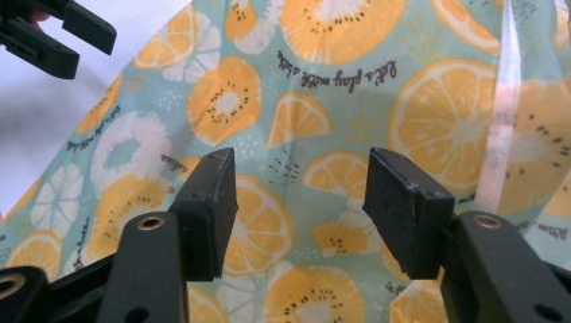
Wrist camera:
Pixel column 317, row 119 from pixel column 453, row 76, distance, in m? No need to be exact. They're about 0.05 m apart.
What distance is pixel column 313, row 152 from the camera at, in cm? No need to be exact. 13 cm from the camera.
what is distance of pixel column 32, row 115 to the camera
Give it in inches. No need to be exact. Pixel column 32, row 115 sits about 12 in away.
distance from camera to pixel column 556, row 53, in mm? It's roughly 107 mm from the lens.
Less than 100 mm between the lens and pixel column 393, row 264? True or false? false
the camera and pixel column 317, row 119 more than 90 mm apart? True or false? true
